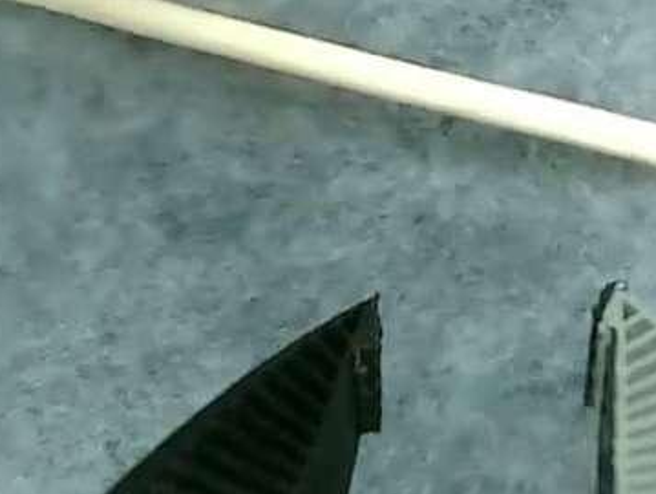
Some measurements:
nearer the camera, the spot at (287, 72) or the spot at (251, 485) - the spot at (251, 485)
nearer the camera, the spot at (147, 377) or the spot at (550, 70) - the spot at (550, 70)
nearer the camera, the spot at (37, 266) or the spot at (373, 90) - the spot at (373, 90)
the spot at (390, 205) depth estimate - 13.1 cm
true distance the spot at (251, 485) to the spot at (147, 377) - 6.3 cm
